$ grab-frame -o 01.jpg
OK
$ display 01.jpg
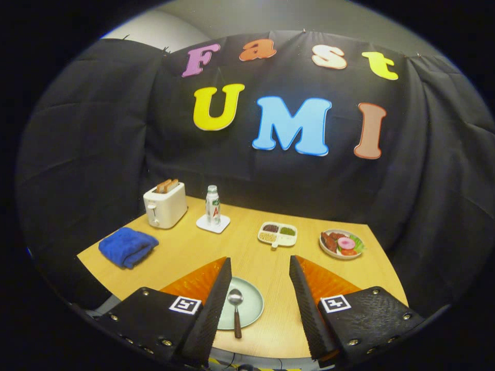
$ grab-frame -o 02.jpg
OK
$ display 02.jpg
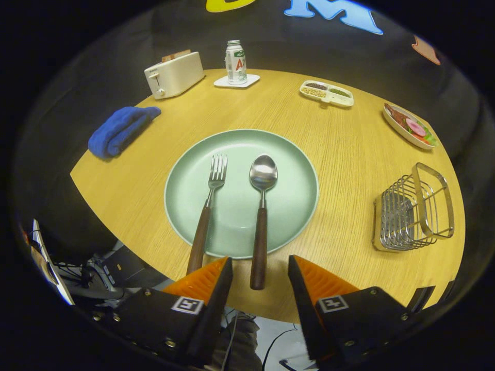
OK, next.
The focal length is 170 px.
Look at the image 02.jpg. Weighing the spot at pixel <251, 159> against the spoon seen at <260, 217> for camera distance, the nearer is the spoon seen at <260, 217>.
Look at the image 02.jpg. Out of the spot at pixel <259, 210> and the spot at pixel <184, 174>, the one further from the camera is the spot at pixel <184, 174>.
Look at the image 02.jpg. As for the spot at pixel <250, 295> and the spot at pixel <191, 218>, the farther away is the spot at pixel <191, 218>.
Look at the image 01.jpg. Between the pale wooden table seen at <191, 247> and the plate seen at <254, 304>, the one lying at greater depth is the pale wooden table.
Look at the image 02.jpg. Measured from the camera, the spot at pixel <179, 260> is 19 centimeters away.
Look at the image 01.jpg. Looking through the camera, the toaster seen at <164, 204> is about 64 centimeters away.
